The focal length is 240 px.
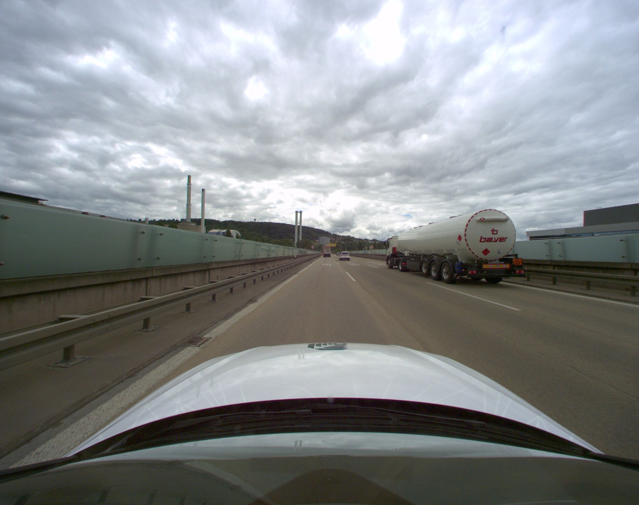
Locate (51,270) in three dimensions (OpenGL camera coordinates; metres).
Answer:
(-4.20, -0.27, -3.87)

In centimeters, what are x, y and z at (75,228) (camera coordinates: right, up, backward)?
(-412, 40, -415)

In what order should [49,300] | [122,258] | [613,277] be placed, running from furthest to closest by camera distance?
[613,277], [122,258], [49,300]

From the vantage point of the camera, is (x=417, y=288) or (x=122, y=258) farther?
(x=417, y=288)

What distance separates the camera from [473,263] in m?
10.4

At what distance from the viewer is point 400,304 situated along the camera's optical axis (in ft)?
23.0

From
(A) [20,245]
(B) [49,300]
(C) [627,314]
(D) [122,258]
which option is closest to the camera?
(A) [20,245]

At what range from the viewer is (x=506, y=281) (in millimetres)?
10718

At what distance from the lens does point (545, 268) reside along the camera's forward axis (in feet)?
38.7

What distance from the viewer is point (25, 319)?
3.49 meters

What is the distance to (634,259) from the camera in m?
8.34

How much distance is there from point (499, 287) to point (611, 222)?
261ft

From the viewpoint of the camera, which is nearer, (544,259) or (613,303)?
(613,303)

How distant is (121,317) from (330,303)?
4.83 metres

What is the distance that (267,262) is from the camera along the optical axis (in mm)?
17301

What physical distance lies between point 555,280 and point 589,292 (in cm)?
232

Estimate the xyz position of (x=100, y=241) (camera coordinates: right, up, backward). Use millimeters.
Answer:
(-4135, 203, -4642)

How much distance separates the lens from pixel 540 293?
845 cm

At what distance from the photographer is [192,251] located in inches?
300

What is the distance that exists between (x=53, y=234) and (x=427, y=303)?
8.12m

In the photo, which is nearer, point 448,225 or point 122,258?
point 122,258

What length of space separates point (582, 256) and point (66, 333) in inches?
622

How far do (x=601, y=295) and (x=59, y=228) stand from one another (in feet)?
46.2
